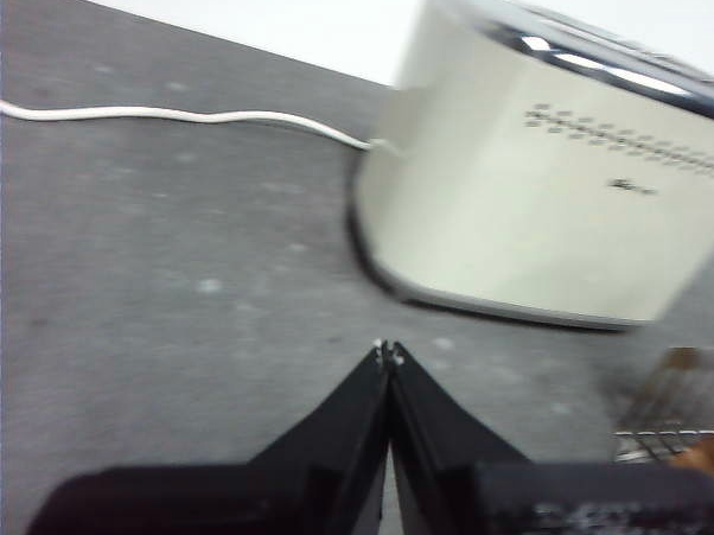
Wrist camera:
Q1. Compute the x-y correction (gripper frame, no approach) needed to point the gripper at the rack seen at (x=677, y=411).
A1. It's 19 cm right and 16 cm down in the gripper's frame.

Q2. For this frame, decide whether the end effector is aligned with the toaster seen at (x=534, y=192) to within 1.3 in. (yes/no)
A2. No.

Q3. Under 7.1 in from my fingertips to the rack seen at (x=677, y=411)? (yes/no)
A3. No.

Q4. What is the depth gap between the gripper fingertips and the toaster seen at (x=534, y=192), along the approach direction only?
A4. 18 cm from the fingertips.

